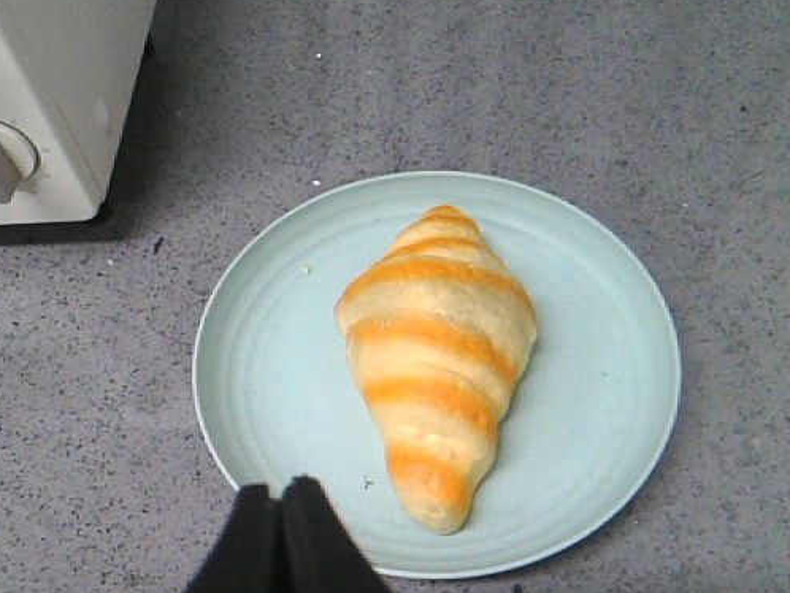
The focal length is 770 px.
Grasp planning: width of the bread in centimeters? Round it.
About 8 cm
What is the Euclidean distance between the bread at pixel x=440, y=354 and the pale green plate at pixel x=284, y=376 in centimeters? Round it.
About 8 cm
What is the longest measurement of the bread in centimeters? Round it.
About 11 cm
Tell me the distance from the camera to the bread. (Unit: centimeters) Round it.
About 30 cm
Give me the depth of the pale green plate. (Unit: centimeters) Round it.
About 36 cm
